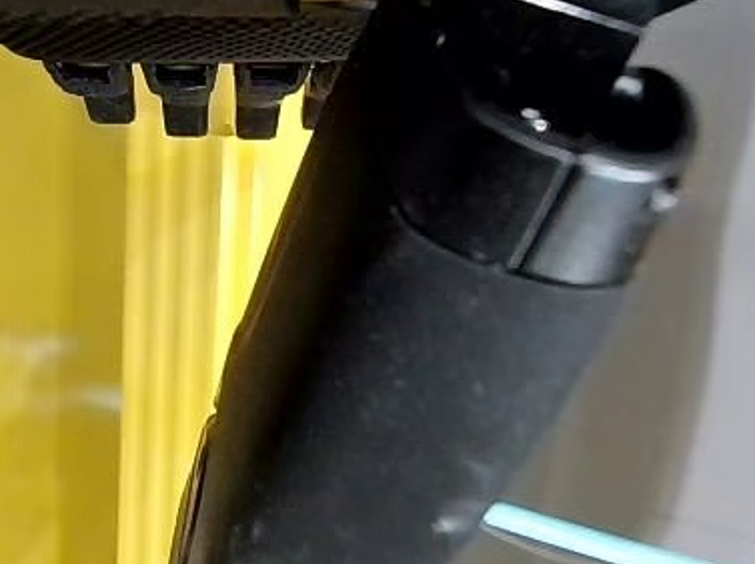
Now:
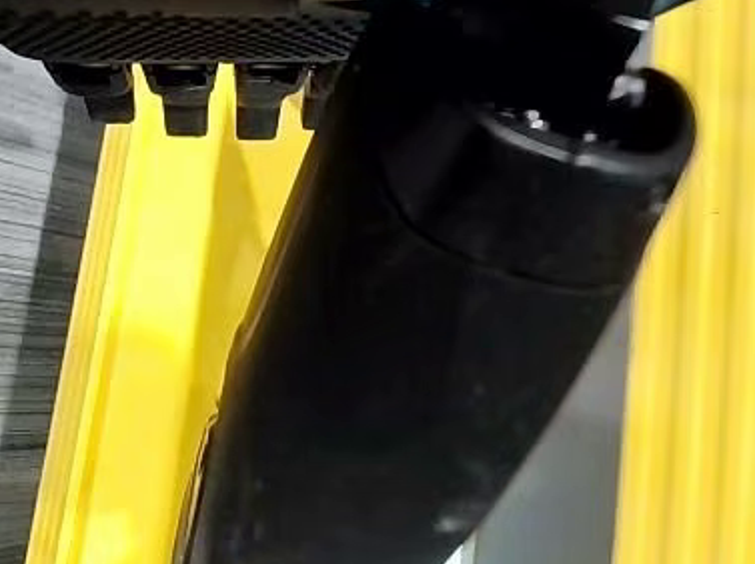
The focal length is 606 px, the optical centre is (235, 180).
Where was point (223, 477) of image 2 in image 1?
on the gripper
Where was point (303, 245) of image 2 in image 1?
on the gripper
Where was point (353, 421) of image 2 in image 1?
on the gripper
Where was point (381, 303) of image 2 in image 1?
on the gripper
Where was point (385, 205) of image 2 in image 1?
on the gripper
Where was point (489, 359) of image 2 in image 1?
on the gripper
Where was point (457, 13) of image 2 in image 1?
on the gripper
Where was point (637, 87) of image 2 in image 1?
on the gripper
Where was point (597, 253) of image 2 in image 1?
on the gripper
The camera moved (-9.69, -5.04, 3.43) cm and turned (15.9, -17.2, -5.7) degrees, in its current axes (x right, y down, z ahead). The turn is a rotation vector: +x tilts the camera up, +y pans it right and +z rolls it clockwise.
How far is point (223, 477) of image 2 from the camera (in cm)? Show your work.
Match in image 1: it moves with the camera, so can't triangulate
Estimated depth ≈ 8.6 cm
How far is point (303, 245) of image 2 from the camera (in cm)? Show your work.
Match in image 1: it moves with the camera, so can't triangulate
Estimated depth ≈ 6.9 cm
